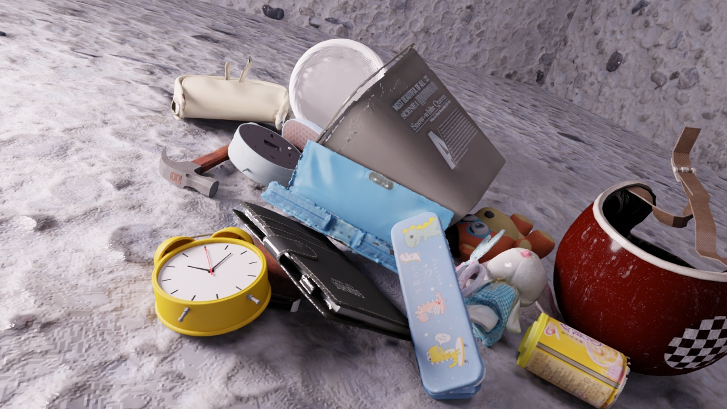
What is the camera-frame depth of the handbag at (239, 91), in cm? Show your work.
Edge pixels: (173, 86), (289, 98)
Real size across the view: about 21.9 cm
Size in pixels = sqrt((289 - 173)^2 + (98 - 86)^2) = 117 px
Focal length: about 520 px
Depth = focal length * real size / size in pixels = 520 * 21.9 / 117 = 97.3 cm
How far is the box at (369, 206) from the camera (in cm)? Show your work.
Edge pixels: (301, 155), (445, 229)
Real size across the view: about 21.3 cm
Size in pixels = sqrt((445 - 301)^2 + (229 - 155)^2) = 162 px
Depth = focal length * real size / size in pixels = 520 * 21.3 / 162 = 68.4 cm
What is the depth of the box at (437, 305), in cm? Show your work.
Edge pixels: (409, 217), (461, 399)
Real size across the view: about 20.3 cm
Size in pixels = sqrt((461 - 409)^2 + (399 - 217)^2) = 189 px
Depth = focal length * real size / size in pixels = 520 * 20.3 / 189 = 55.9 cm
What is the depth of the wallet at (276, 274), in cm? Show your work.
Edge pixels: (254, 236), (271, 308)
Real size across the view: about 8.7 cm
Size in pixels = sqrt((271 - 254)^2 + (308 - 236)^2) = 74 px
Depth = focal length * real size / size in pixels = 520 * 8.7 / 74 = 61.1 cm
